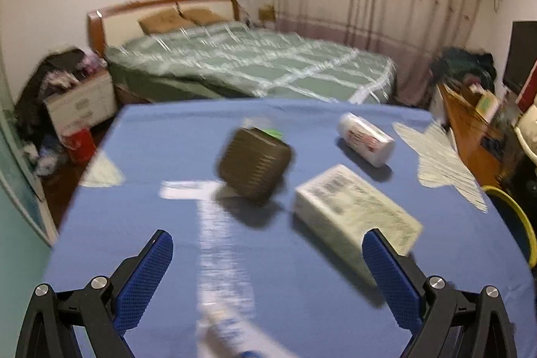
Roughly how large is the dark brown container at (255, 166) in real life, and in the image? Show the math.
Physical size ~ 6.5 cm
Opposite edges: (237, 191), (269, 135)
Apparent size = sqrt((269 - 237)**2 + (191 - 135)**2) = 64 px
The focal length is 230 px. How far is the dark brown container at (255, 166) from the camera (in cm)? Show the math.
Depth = focal length * physical size / apparent size = 230 * 6.5 / 64 = 23.4 cm
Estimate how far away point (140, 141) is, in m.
0.303
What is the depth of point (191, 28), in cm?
184.6
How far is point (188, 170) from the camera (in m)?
0.275
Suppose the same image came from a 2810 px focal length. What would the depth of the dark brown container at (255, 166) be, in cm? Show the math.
Depth = focal length * physical size / apparent size = 2810 * 6.5 / 64 = 285.4 cm
